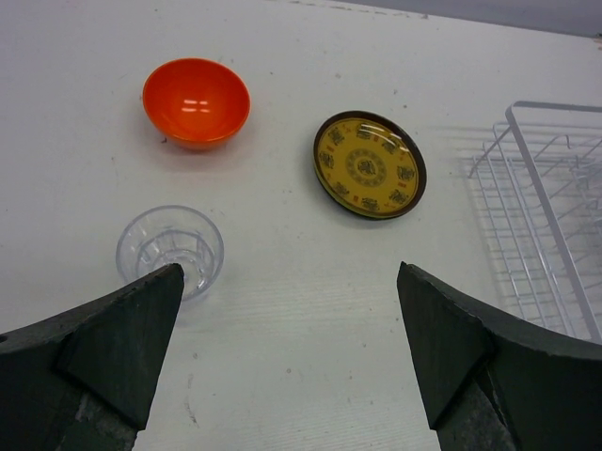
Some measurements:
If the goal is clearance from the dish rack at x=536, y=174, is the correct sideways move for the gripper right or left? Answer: left
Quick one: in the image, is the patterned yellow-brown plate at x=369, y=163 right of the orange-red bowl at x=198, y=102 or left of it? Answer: right
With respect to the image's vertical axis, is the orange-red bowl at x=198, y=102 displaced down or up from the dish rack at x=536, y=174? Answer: up
